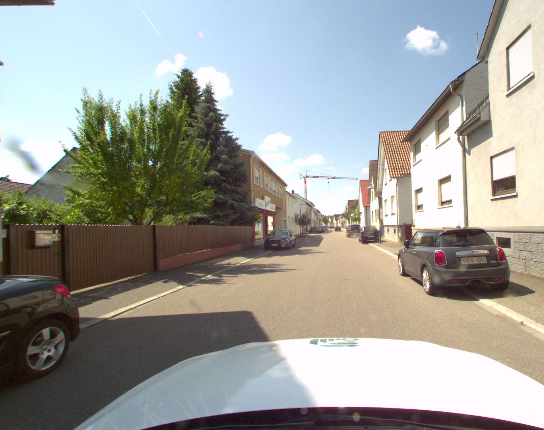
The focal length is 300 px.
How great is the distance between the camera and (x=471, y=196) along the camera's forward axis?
10.0 m

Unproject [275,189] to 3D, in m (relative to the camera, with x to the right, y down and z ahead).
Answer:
(0.70, -2.98, 36.92)

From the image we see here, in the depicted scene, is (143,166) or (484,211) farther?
(143,166)

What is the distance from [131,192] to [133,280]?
9.91 ft

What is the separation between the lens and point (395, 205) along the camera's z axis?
75.5ft

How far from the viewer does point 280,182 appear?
1570 inches

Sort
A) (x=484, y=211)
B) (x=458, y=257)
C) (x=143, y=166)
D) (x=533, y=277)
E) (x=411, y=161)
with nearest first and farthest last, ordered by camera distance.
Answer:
(x=458, y=257) → (x=533, y=277) → (x=484, y=211) → (x=143, y=166) → (x=411, y=161)

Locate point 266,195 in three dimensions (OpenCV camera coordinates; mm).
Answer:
(-370, -1863, 30882)

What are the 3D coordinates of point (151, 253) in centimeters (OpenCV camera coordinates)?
(-411, 136, 1170)

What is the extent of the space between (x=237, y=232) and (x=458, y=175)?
14235 mm

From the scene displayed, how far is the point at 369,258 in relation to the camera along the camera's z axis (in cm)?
1286

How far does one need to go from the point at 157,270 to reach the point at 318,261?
19.9ft

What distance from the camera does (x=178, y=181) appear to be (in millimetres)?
13345

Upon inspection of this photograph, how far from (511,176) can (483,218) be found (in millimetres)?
1970

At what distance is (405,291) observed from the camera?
635cm

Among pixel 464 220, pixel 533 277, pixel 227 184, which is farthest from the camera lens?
pixel 227 184

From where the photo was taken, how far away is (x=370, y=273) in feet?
29.0

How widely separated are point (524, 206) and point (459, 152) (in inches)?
181

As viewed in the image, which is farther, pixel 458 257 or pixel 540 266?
pixel 540 266

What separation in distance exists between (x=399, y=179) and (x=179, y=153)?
16.1 metres

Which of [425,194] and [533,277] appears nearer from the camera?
[533,277]

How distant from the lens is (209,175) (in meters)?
18.1

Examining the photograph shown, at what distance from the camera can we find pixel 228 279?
9431 millimetres
